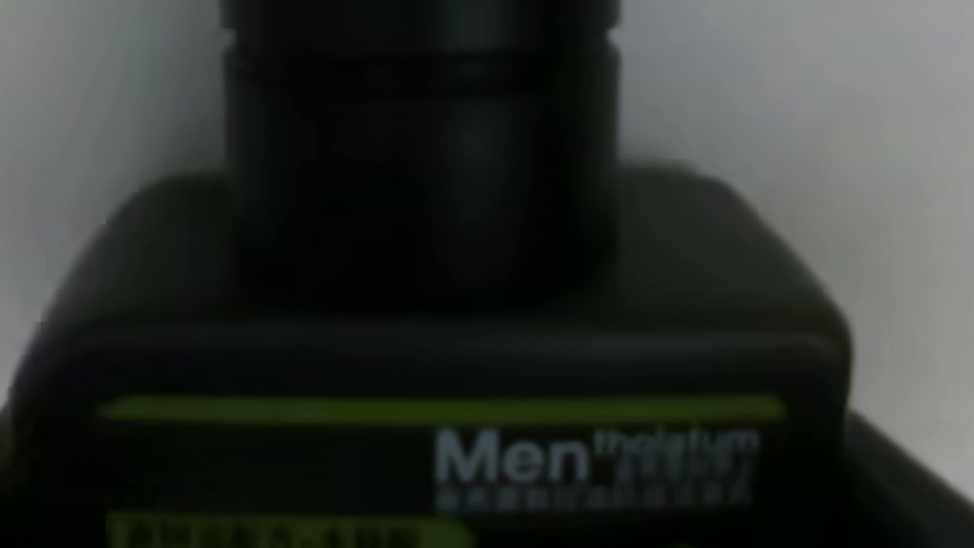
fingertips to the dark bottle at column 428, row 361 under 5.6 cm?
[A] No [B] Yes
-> B
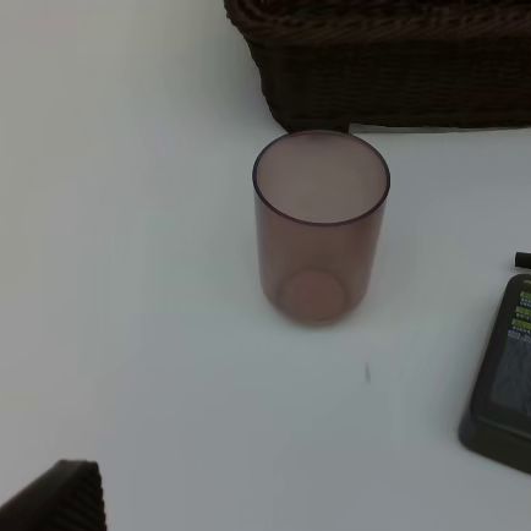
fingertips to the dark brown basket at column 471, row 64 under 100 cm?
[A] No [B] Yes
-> B
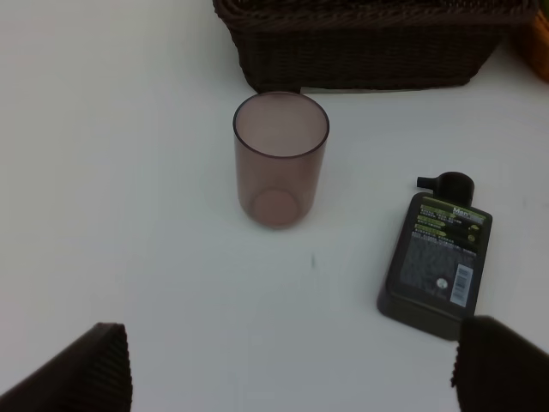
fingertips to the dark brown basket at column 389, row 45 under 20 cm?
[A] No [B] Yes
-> A
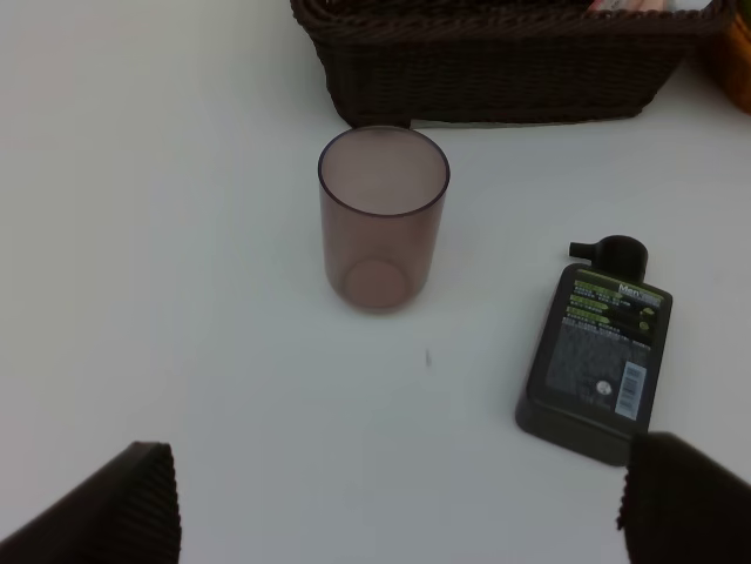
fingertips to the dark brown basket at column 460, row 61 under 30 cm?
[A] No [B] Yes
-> A
